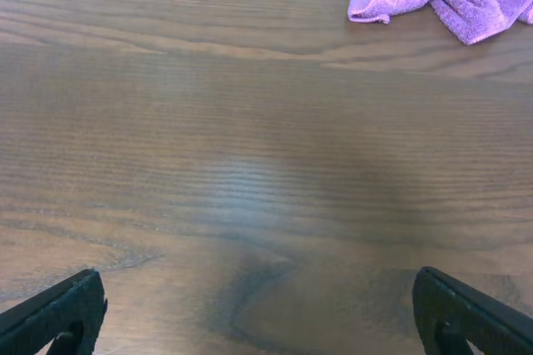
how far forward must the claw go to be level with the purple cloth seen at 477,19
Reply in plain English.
10.8 in along the approach axis.
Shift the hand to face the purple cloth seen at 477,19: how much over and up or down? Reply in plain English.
Translate 8.5 in right and 3.2 in up.
